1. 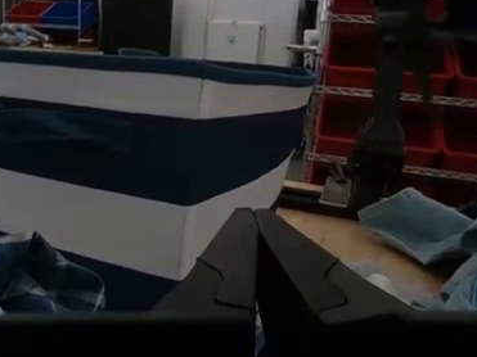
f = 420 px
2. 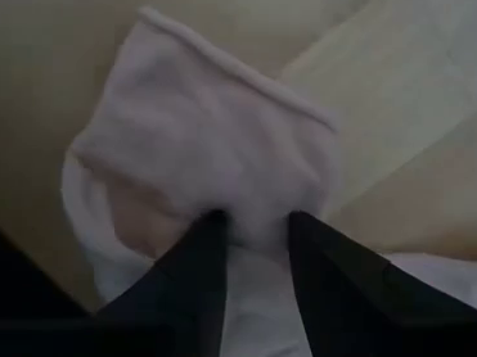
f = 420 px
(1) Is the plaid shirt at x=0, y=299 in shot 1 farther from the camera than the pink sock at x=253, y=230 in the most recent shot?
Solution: yes
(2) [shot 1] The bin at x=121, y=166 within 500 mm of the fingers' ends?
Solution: yes
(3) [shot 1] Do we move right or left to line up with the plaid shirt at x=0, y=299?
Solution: left
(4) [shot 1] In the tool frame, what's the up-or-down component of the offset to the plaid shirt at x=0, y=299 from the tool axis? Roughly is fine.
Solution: 66 mm down
